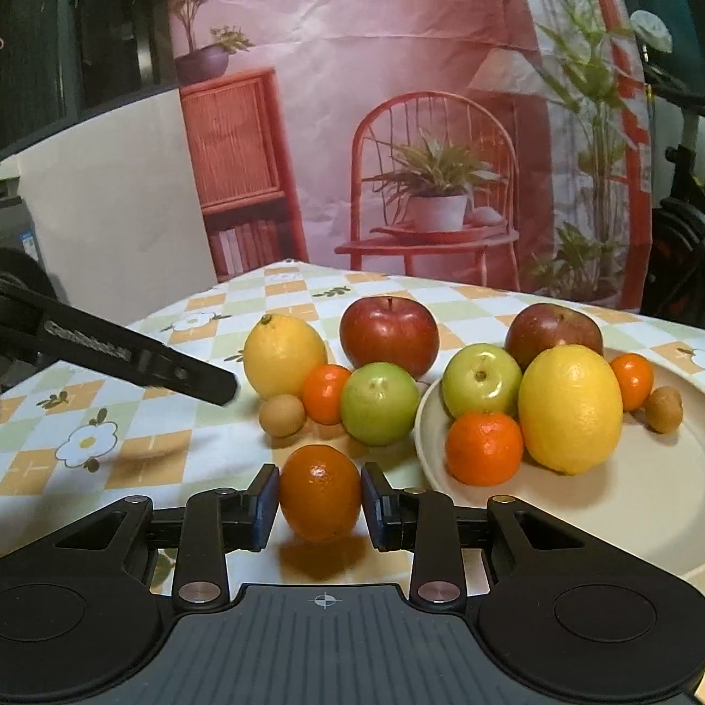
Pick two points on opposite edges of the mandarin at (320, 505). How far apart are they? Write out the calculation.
Actual span ≈ 3.6 cm
Edge pixels: (320, 444), (320, 543)
Span in pixels = 543 - 444 = 99 px
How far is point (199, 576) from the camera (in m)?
0.062
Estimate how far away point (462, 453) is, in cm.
17.5
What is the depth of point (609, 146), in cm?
75.1
